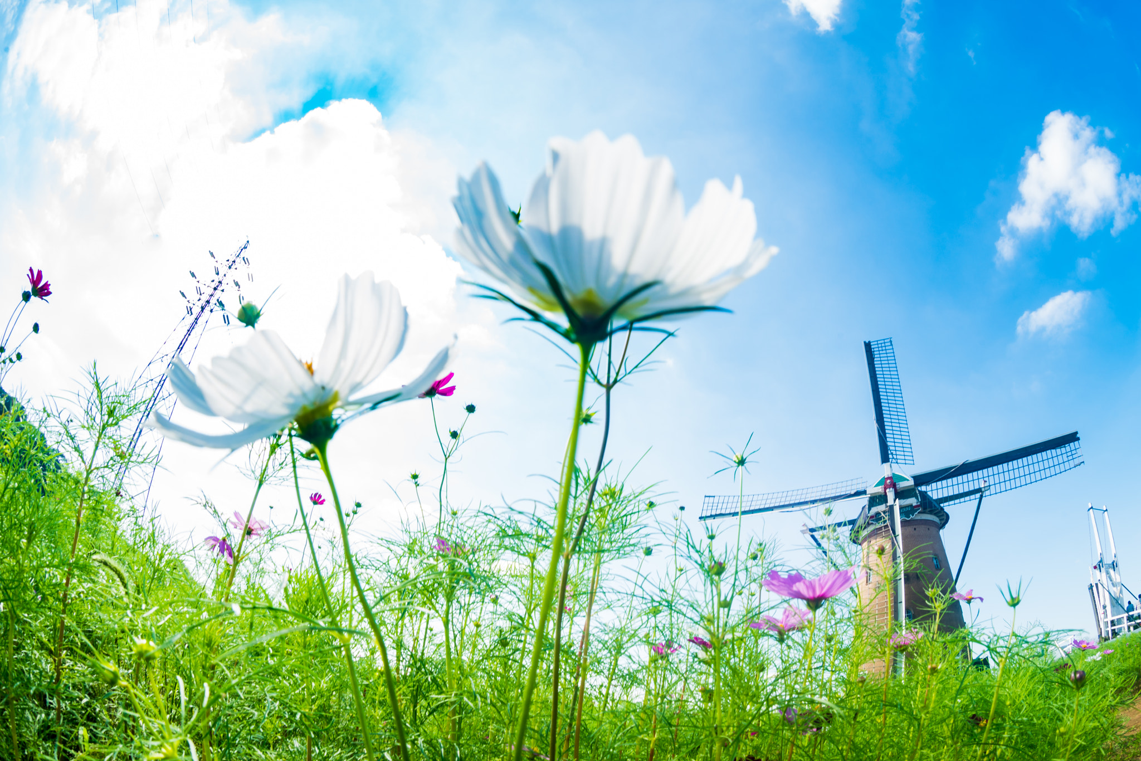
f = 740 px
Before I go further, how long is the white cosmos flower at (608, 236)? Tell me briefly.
About 0.074 m.

